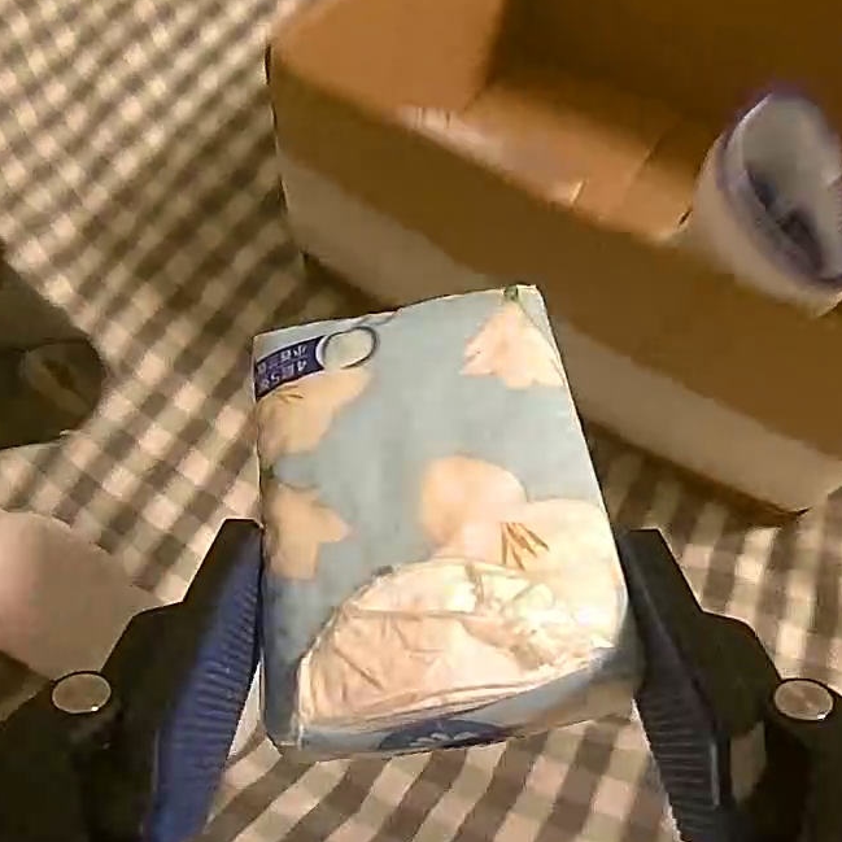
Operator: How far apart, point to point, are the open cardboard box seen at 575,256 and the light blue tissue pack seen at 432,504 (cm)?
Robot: Looks like 11.5 centimetres.
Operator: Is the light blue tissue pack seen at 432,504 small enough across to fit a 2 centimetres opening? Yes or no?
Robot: no
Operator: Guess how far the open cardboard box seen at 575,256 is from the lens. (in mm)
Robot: That's 205 millimetres.
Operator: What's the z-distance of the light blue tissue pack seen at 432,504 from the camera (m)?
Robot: That's 0.105 metres.
